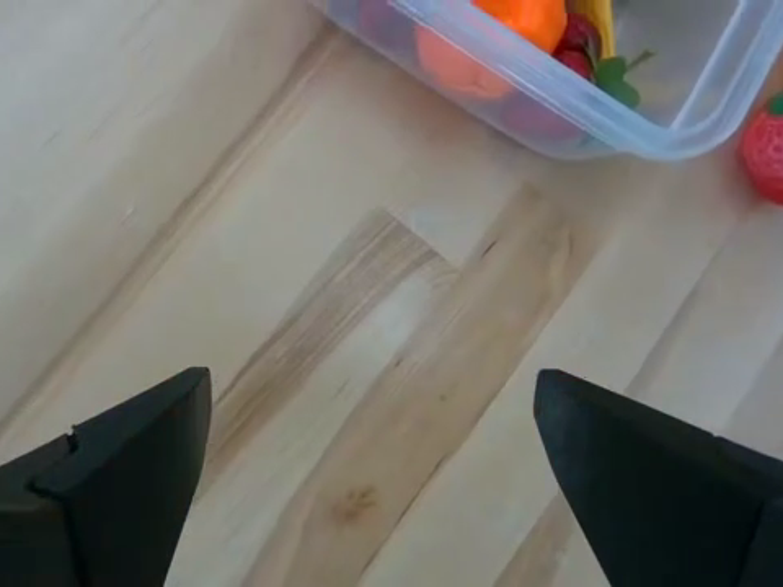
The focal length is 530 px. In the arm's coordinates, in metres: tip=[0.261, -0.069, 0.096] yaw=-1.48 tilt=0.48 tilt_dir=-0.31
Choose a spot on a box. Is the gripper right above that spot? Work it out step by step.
Box: pixel (715, 98)
Spot straight below the gripper: (305, 372)
Error right in the image: about 0.118 m
Error up in the image: about 0.087 m
Image right, in the arm's axes = (cos(yaw), sin(yaw)) = (cos(-1.48), sin(-1.48)) = (0.091, -0.996)
Image up, in the arm's axes = (-sin(yaw), cos(yaw)) = (0.996, 0.091)
Move = error right * image right + error up * image up = 0.118 * (0.091, -0.996) + 0.087 * (0.996, 0.091) = (0.097, -0.110) m
Target = tip + move = (0.261, -0.069) + (0.097, -0.110) = (0.358, -0.179) m
Length of the move = sqrt(0.097^2 + (-0.110)^2) = 0.147 m
Lined up (within 0.02 m)? 0.147 >= 0.02, so no
